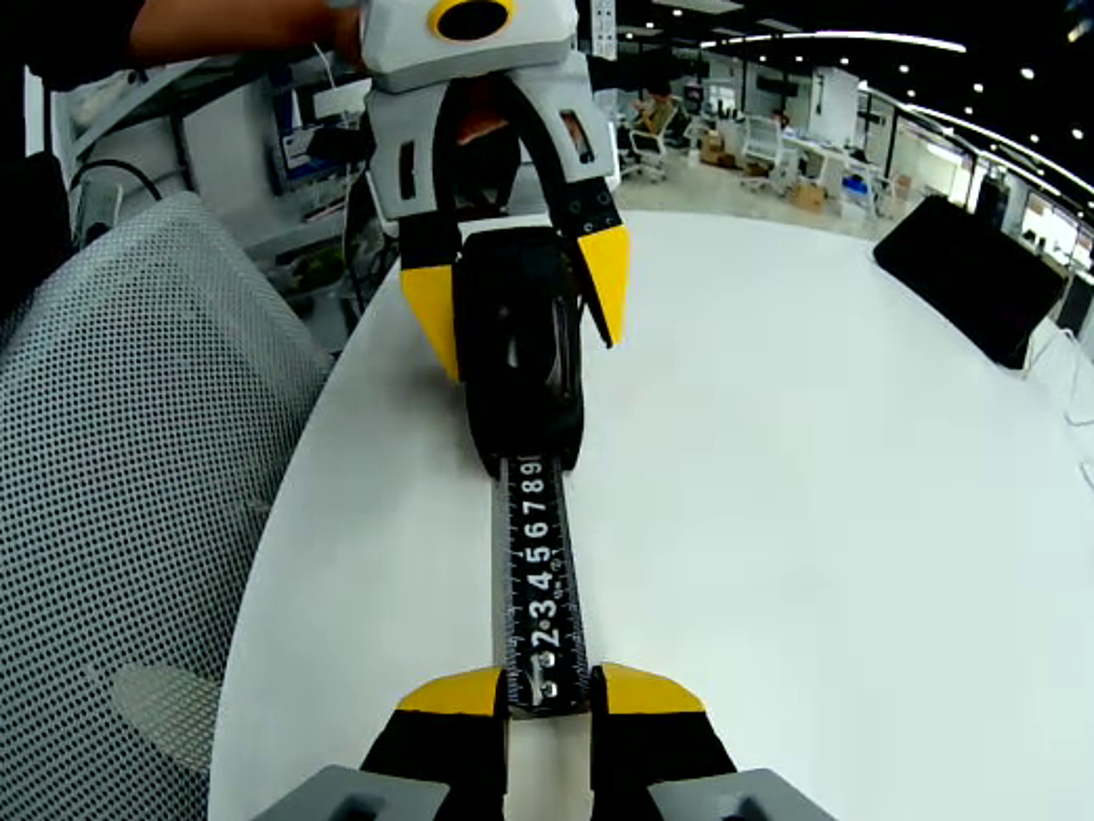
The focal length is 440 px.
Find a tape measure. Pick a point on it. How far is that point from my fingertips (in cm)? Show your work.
Where the fingertips would meet: at (563, 652), depth ≈ 12.5 cm
Tape measure: at (542, 618), depth ≈ 12.9 cm
Forward = object depth - fingertip depth = 12.9 - 12.5 = 0.4 cm
Right of the fingertips ≈ -0.6 cm
Down from the fingertips ≈ -1.0 cm
Distance = sqrt(forward^2 + right^2 + down^2) = sqrt(0.4^2 + (-0.6)^2 + (-1.0)^2) = 1.2 cm
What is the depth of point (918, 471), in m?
0.177
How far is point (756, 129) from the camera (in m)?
2.876
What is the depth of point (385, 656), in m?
0.131
